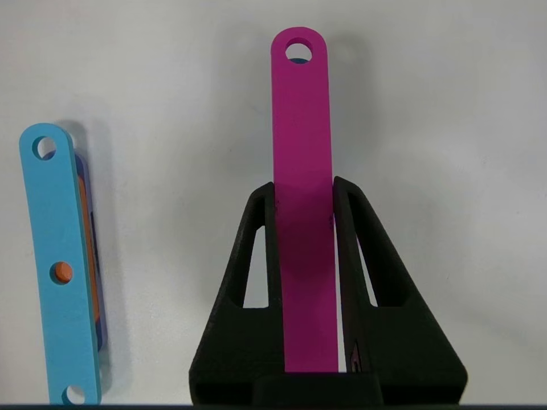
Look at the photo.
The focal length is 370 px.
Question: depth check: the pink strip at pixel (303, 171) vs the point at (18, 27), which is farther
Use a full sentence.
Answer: Between the point at (18, 27) and the pink strip at pixel (303, 171), the one that lies farther from the camera is the point at (18, 27).

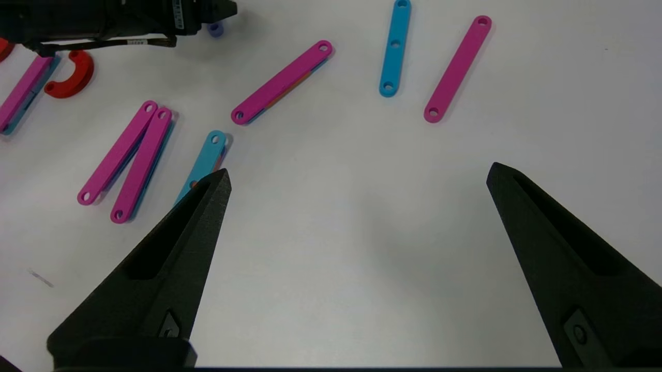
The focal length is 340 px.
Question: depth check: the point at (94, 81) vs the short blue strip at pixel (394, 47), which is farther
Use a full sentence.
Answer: Between the short blue strip at pixel (394, 47) and the point at (94, 81), the one that lies farther from the camera is the point at (94, 81).

